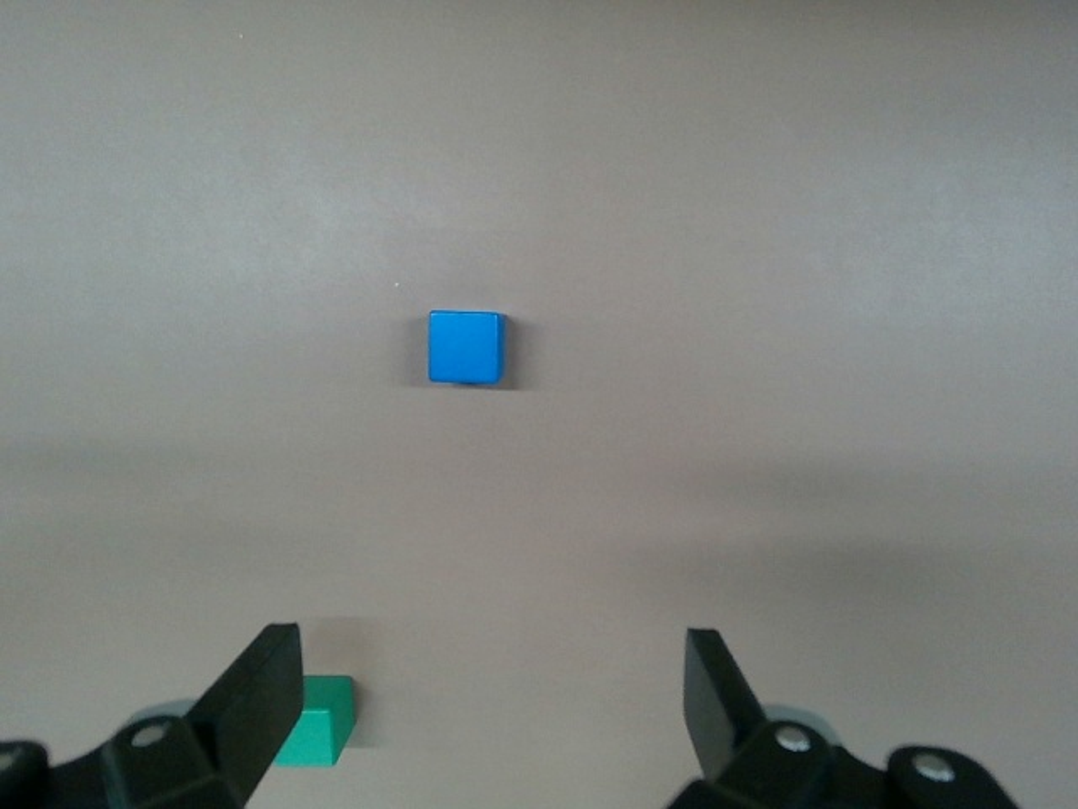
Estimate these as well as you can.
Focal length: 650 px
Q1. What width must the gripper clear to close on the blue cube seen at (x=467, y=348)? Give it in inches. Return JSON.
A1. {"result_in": 2}

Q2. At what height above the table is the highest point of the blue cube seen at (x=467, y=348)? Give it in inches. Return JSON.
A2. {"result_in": 2}

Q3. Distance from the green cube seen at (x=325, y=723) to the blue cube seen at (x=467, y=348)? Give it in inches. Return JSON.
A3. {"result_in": 12}

